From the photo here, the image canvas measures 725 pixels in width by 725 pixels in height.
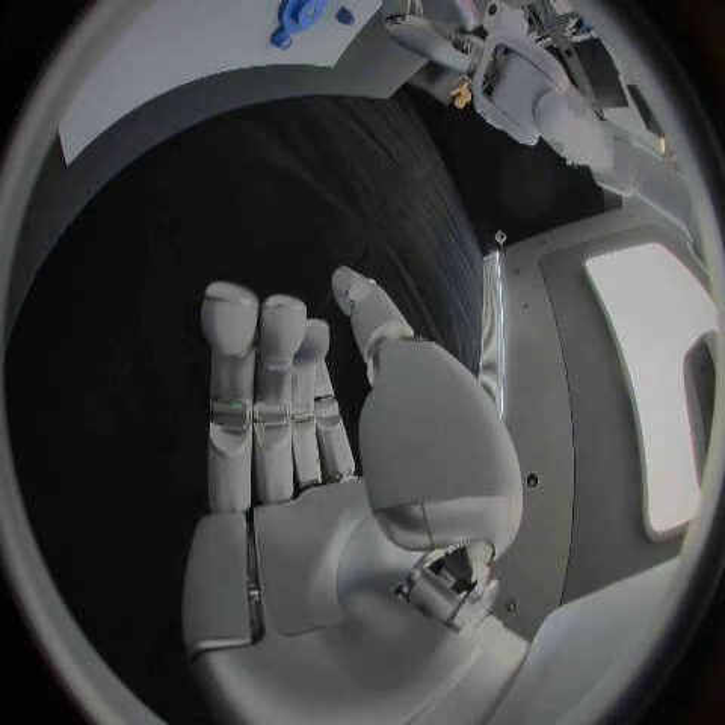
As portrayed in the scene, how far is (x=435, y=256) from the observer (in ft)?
3.766

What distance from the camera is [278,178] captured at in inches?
18.60

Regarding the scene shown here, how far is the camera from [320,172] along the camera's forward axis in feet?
1.893

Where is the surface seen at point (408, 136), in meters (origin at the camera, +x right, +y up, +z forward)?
(0.338, 1.180, 0.997)

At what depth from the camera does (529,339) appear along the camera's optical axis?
140.4cm

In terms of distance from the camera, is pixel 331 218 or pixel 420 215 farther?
pixel 420 215

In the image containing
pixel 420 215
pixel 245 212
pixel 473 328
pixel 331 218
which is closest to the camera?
pixel 245 212

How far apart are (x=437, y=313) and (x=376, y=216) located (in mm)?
584

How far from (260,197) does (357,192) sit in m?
0.404

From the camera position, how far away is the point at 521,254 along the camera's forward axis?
180.6 cm

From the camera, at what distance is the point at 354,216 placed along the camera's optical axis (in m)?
0.686

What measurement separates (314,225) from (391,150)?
0.724 metres

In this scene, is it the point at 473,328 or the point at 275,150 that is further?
the point at 473,328

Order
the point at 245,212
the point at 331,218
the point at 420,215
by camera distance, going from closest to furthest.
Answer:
the point at 245,212, the point at 331,218, the point at 420,215

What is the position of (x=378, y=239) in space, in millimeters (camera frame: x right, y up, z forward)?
(88, 403, 779)

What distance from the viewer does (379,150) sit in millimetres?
796

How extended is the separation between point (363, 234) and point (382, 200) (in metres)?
0.235

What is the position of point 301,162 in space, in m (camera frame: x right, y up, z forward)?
(-0.178, 0.513, 0.521)

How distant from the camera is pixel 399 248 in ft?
2.885

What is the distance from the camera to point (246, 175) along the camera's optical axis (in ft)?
1.329

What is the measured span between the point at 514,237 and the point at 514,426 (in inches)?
75.48

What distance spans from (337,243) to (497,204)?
221.2 cm

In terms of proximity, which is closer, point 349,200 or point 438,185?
point 349,200
